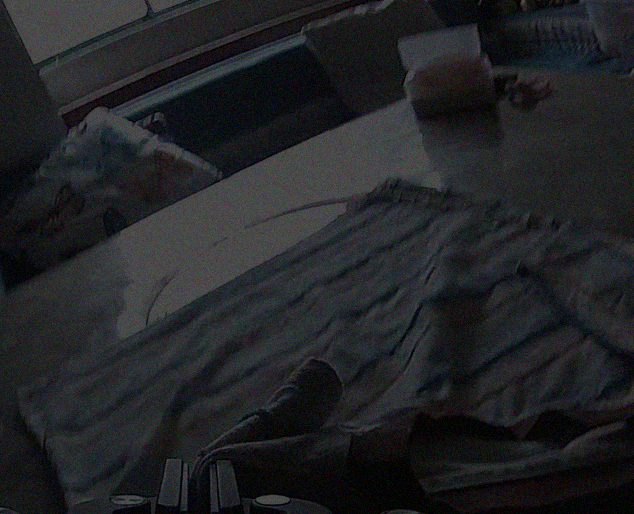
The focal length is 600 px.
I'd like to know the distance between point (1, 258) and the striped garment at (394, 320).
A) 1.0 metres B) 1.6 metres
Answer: B) 1.6 metres
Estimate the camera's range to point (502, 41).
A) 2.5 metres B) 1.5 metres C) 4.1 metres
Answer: A) 2.5 metres
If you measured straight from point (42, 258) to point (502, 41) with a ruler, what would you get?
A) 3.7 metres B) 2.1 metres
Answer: B) 2.1 metres
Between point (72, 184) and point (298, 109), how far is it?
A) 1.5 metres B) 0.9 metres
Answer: B) 0.9 metres
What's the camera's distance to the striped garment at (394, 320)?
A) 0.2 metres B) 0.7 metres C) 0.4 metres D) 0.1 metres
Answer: C) 0.4 metres
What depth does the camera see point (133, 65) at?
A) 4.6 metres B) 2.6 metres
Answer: B) 2.6 metres
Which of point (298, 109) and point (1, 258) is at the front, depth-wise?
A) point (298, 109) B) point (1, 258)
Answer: B) point (1, 258)
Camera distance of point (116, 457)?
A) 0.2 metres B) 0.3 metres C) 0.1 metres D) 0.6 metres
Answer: B) 0.3 metres
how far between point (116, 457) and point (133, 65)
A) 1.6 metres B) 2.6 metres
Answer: B) 2.6 metres
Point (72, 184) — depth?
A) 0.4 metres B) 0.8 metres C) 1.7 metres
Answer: C) 1.7 metres
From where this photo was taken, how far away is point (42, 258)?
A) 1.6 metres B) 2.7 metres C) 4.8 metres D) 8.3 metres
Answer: A) 1.6 metres
